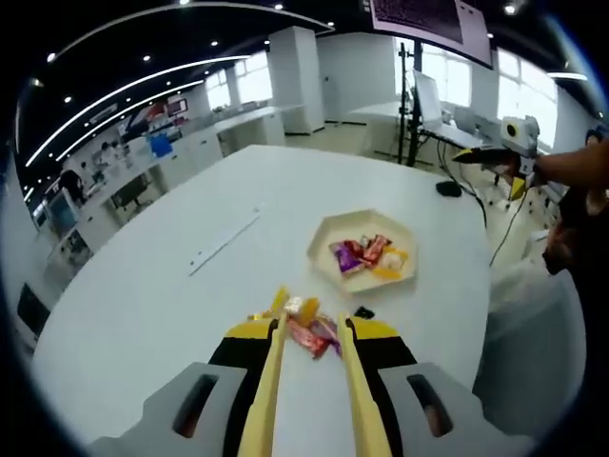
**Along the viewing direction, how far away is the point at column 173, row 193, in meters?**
Approx. 0.751 m

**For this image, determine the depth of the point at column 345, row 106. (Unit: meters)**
Approx. 4.051 m

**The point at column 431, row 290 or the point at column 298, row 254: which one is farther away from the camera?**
The point at column 298, row 254

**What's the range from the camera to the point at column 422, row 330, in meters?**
Approx. 0.253 m

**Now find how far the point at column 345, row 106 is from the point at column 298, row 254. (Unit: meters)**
Approx. 4.808 m

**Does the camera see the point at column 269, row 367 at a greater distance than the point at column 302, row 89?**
Nope

